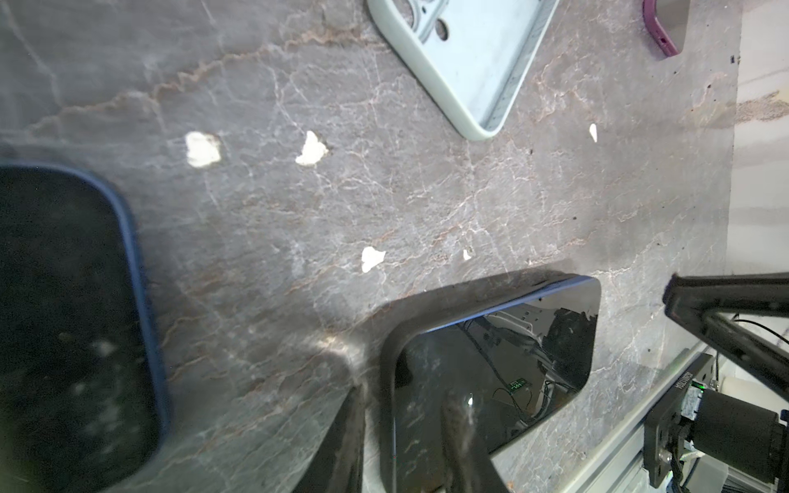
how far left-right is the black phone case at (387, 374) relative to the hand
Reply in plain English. Measured sideways from the fingers, the position of the black phone case at (387, 374) is 0.5 cm left.
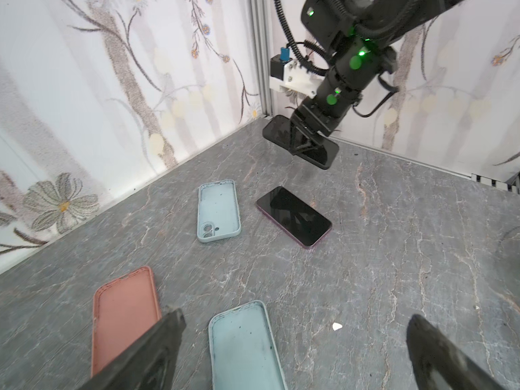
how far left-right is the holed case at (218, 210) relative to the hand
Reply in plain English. Measured sideways from the fingers, the position of the holed case is 14.4 cm left.
